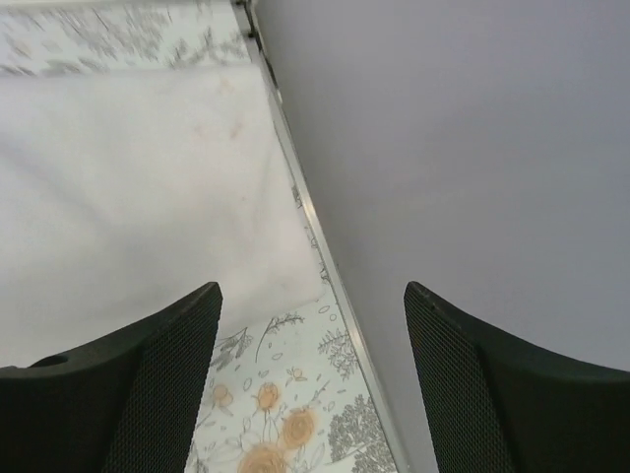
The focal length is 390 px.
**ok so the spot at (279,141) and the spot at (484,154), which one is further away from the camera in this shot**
The spot at (279,141).

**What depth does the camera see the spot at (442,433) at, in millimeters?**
Approx. 107 millimeters.

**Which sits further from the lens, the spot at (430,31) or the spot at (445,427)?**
The spot at (430,31).

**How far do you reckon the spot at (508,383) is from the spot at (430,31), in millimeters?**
Approx. 210 millimeters.

